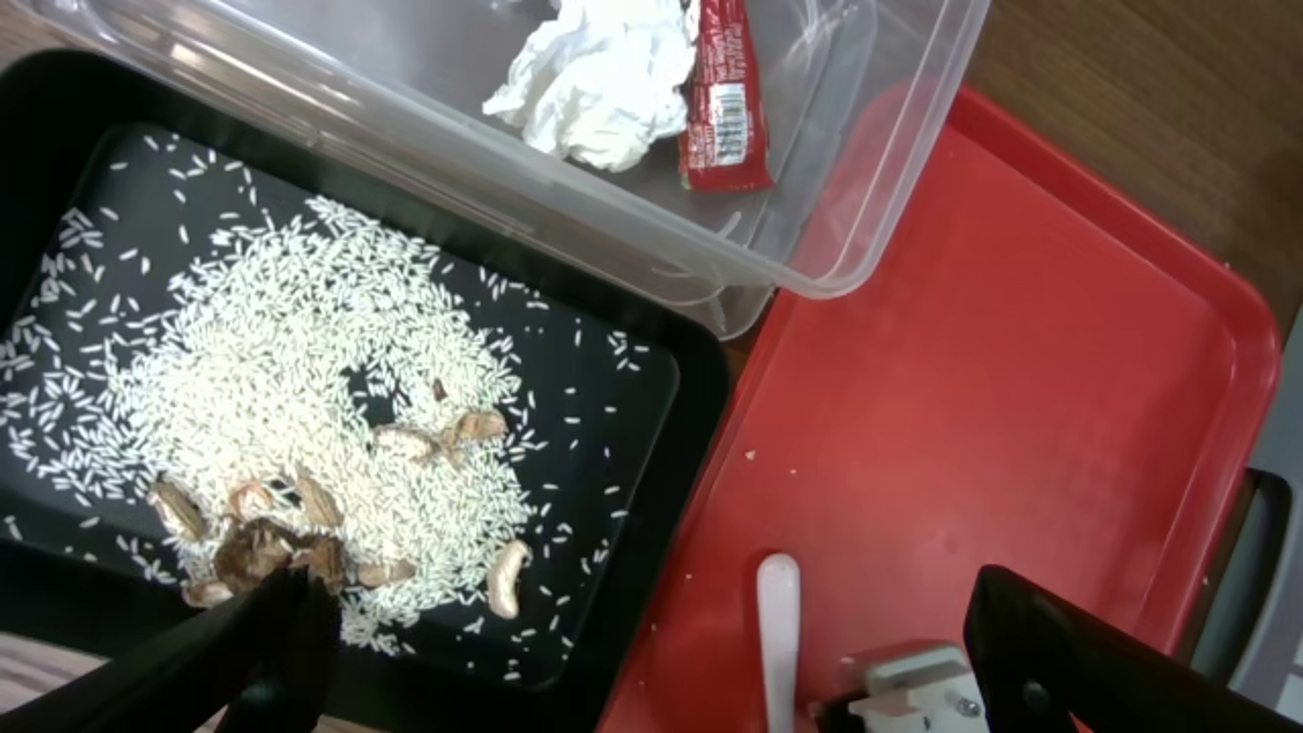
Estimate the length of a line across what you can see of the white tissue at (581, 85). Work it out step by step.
Real span ≈ 6.9 cm
Edge pixels: (501, 85), (678, 85)
Span in pixels = 678 - 501 = 177 px
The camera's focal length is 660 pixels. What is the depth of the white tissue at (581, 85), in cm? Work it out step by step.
Depth = focal length × real span / span in pixels = 660 × 6.9 / 177 = 25.7 cm
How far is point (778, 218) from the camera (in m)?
0.310
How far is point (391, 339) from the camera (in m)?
0.272
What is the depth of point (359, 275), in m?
0.268
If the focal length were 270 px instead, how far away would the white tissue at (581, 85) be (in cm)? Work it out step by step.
Depth = focal length × real span / span in pixels = 270 × 6.9 / 177 = 10.5 cm
